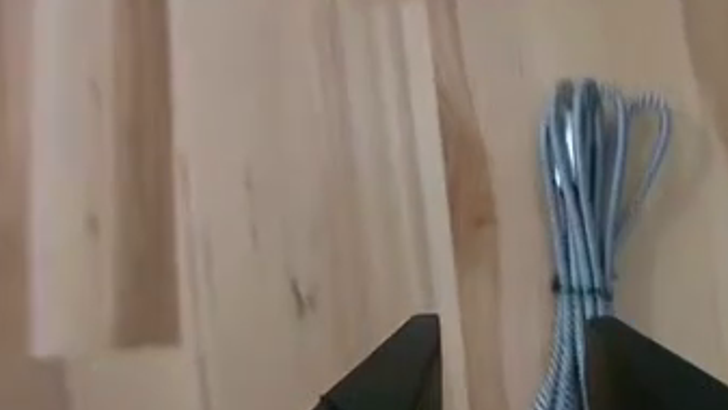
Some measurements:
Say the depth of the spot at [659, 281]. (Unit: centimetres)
22.2
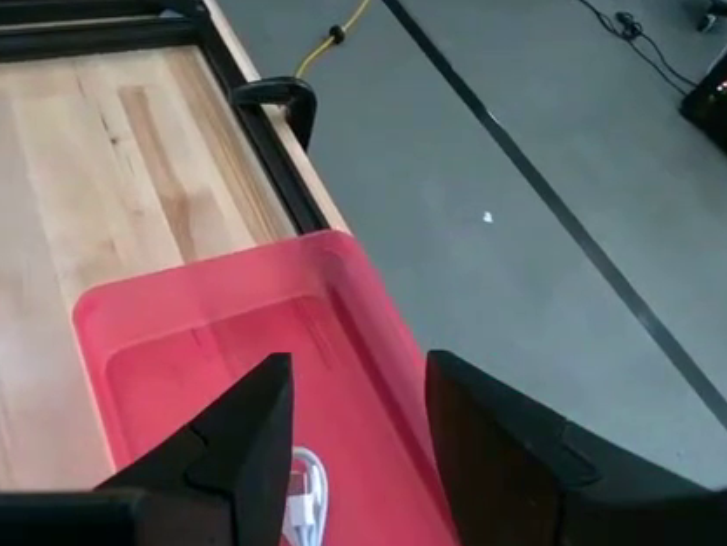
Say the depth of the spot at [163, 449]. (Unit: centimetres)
6.6
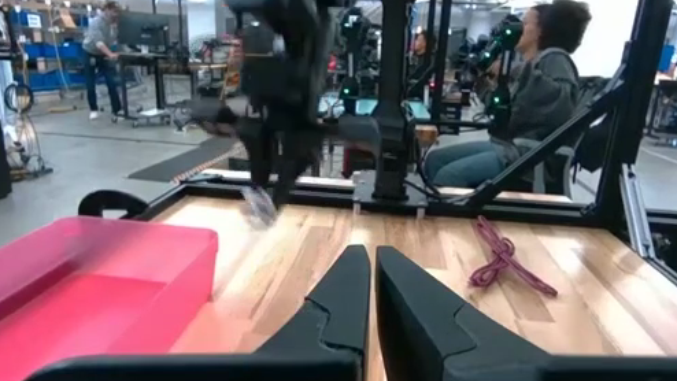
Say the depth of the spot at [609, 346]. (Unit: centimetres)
41.3
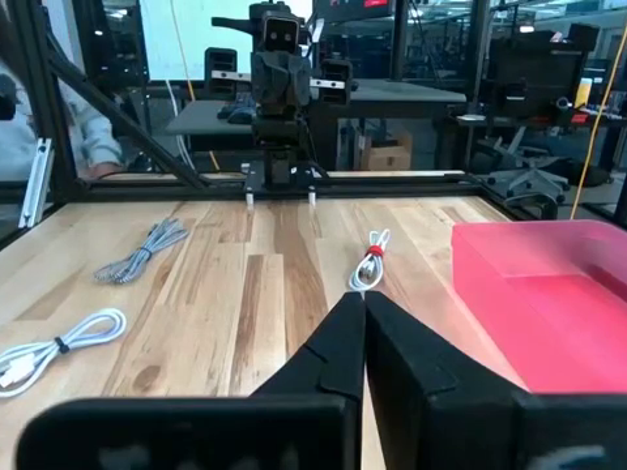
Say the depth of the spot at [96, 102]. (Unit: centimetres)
66.6
